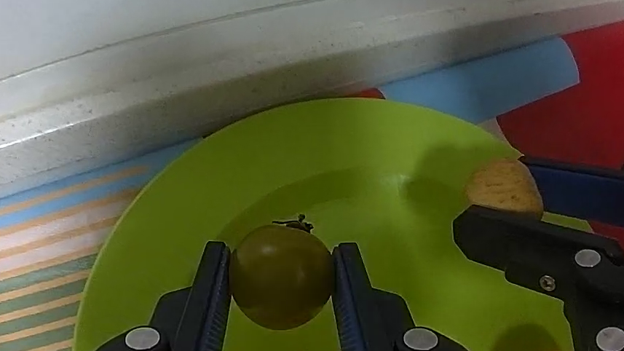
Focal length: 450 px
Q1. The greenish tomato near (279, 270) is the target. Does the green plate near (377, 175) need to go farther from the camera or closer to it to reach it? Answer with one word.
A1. Closer.

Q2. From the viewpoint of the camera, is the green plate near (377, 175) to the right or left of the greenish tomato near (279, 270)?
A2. Right.

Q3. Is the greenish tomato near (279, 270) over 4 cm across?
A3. No.

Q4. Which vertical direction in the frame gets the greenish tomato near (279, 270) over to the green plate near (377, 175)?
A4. Up.

